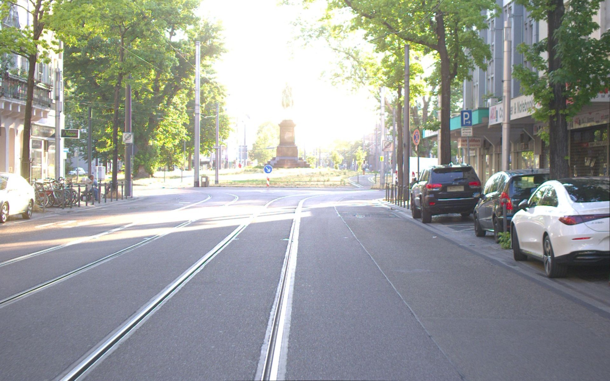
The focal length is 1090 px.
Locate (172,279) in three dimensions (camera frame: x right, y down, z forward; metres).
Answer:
(-1.82, 1.29, 15.15)

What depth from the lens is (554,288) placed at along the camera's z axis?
49.1 feet

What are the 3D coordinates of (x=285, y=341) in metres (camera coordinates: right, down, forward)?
(-0.16, 1.41, 9.97)

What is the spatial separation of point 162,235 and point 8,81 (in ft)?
85.5

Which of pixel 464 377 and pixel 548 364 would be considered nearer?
pixel 464 377

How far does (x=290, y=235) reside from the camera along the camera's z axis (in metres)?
25.7

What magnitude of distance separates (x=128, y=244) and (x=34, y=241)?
2.35 m

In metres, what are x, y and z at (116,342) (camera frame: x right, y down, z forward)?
(-1.67, 1.39, 9.77)

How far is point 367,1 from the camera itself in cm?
3828

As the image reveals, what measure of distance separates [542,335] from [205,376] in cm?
390

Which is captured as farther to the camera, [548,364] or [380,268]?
[380,268]

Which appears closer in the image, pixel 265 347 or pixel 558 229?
pixel 265 347

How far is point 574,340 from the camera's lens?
1017 centimetres

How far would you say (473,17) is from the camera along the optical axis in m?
37.0

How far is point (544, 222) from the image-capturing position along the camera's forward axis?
56.4ft

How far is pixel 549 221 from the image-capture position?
1696cm

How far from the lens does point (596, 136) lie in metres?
35.3

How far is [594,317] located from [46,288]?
686 cm

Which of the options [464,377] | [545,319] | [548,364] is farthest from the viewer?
[545,319]

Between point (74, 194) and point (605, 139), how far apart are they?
822 inches

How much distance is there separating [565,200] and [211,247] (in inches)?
304

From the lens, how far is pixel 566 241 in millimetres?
15792

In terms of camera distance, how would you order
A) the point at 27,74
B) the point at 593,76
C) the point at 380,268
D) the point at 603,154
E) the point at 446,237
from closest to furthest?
the point at 380,268 → the point at 593,76 → the point at 446,237 → the point at 603,154 → the point at 27,74
